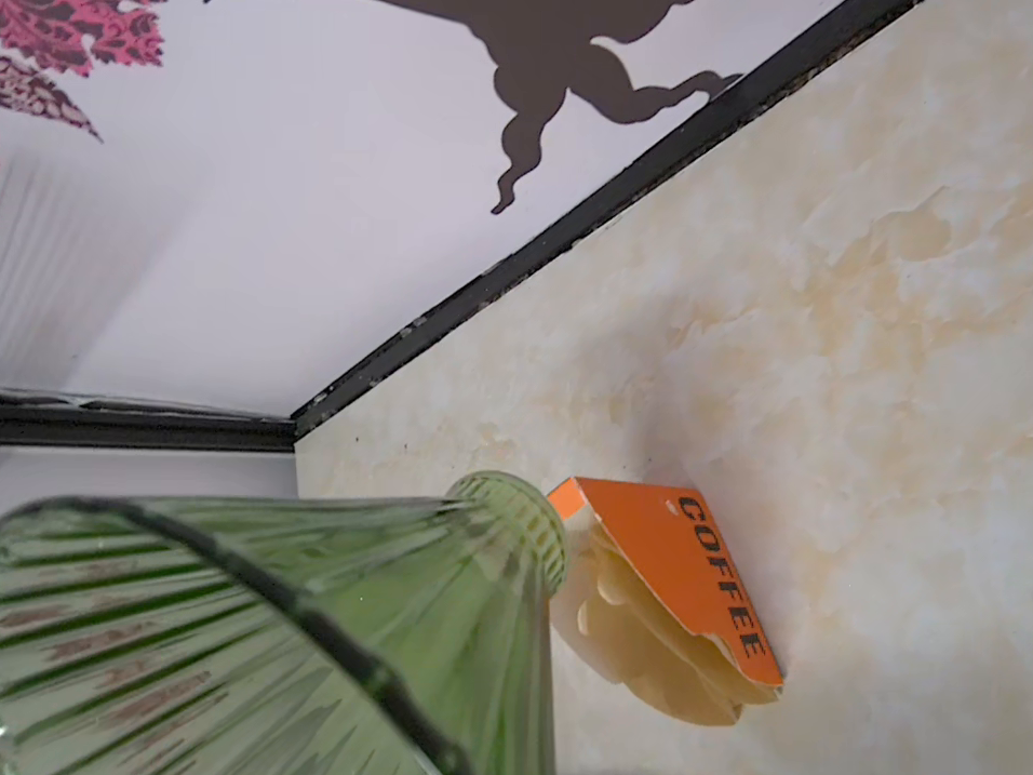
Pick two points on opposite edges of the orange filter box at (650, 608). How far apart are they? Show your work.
True span ≈ 13.7 cm
Opposite edges: (593, 479), (702, 724)
Apparent span = √((702 - 593)² + (724 - 479)²) = 268 px
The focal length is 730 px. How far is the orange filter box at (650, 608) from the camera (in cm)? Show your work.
Depth = focal length · true span / apparent span = 730 · 13.7 / 268 = 37.3 cm
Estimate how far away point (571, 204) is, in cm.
54.3
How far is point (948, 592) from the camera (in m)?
0.33
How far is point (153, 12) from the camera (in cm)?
36.1
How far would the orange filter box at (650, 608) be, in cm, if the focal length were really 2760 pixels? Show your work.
Depth = focal length · true span / apparent span = 2760 · 13.7 / 268 = 141.1 cm
